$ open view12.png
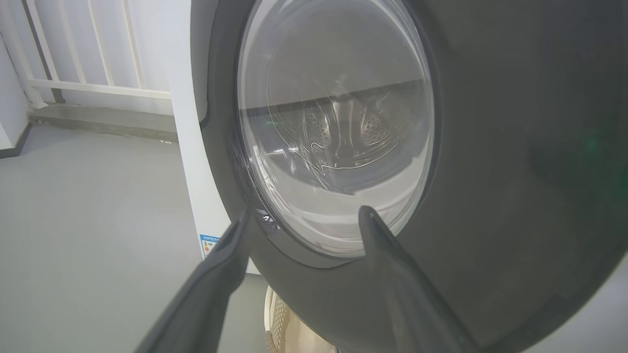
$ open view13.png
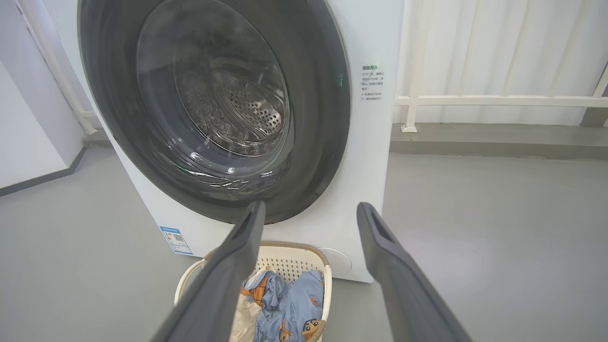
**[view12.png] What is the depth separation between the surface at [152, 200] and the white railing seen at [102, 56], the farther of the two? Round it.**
approximately 25 cm

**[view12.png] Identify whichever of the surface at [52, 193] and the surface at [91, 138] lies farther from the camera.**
the surface at [91, 138]

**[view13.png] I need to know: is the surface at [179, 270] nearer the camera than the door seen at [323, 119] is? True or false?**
false

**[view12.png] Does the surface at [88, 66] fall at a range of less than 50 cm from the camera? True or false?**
false

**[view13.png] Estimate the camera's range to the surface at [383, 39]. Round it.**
approximately 29 cm

